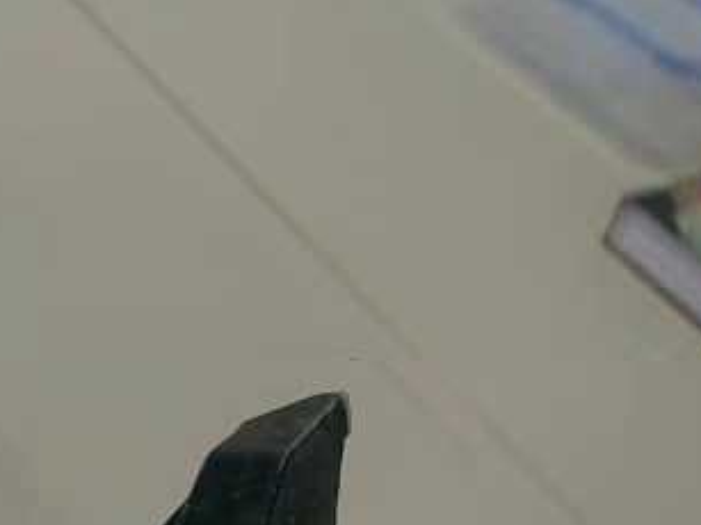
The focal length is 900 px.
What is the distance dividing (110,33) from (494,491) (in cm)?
32.7

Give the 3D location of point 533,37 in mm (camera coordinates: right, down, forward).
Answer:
(119, -146, 581)

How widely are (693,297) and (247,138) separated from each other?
24.1 cm

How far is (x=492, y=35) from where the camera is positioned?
61.1cm

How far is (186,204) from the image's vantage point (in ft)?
1.369

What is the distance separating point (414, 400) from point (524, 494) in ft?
0.190

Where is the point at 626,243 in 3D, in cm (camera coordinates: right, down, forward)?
(14.8, -1.1, 46.6)

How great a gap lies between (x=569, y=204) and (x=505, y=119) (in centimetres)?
8.2

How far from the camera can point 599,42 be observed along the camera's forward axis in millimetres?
540

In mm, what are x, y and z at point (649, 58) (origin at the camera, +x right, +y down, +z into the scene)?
(176, -121, 516)

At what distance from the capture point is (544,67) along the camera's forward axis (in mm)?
584

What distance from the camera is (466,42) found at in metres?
0.617

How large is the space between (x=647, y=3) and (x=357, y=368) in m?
0.359

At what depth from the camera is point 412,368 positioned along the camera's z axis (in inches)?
14.62

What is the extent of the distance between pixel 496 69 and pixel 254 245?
0.878 feet

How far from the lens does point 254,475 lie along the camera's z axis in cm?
7.6

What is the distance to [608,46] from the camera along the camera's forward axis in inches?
21.08

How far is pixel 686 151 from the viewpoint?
57.4cm
